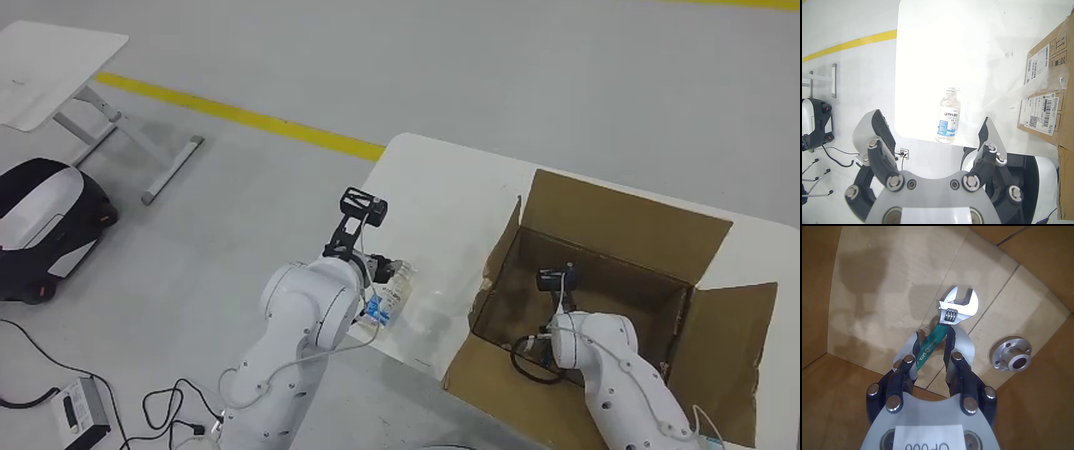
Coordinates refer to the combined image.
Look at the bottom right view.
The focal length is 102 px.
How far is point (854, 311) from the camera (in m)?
0.121
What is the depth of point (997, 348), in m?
0.128
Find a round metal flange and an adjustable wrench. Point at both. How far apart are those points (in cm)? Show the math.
Round metal flange: pixel (1011, 355), depth ≈ 12.3 cm
Adjustable wrench: pixel (958, 306), depth ≈ 11.0 cm
Difference across the image ≈ 9.2 cm
Depth difference = 12.3 − 11.0 = 1.3 cm
Straight-line distance = √(difference across the image² + depth difference²) = √(9.2² + 1.3²) = 9.3 cm
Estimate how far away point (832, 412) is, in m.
0.108
